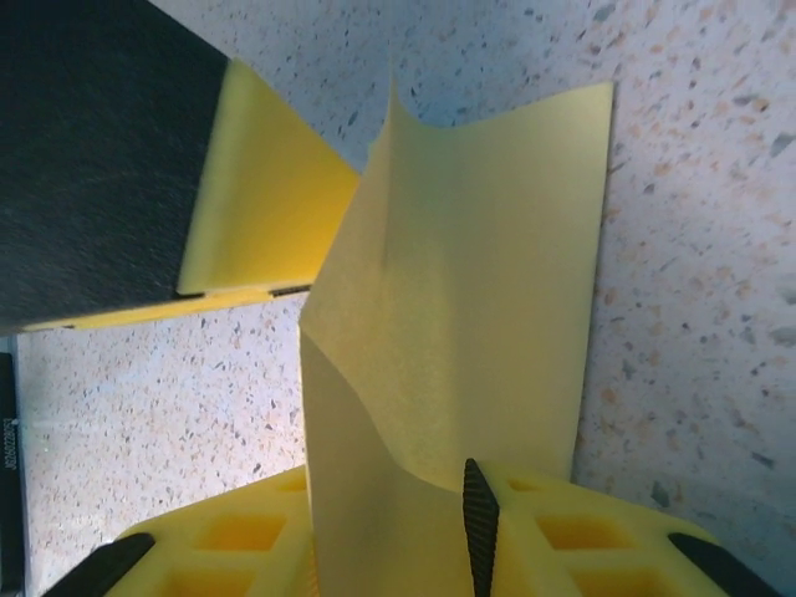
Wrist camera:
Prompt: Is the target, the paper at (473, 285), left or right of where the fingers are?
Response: right

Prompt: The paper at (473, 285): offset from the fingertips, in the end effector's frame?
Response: 1.7 cm right / 2.2 cm up / 4.3 cm forward

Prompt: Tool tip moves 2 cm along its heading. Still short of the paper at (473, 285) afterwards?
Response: yep

